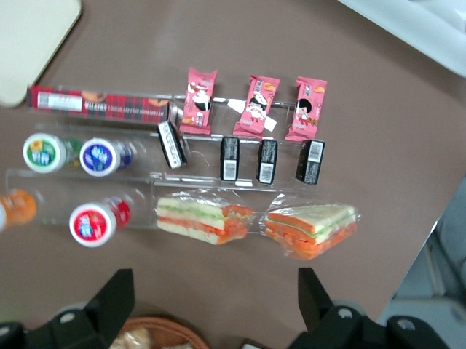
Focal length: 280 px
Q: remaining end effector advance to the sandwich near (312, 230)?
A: 0.195 m
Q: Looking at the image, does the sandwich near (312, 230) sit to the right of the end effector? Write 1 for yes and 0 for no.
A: 1
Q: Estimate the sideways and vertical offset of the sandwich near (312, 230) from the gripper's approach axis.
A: 0.104 m to the right / 0.041 m down
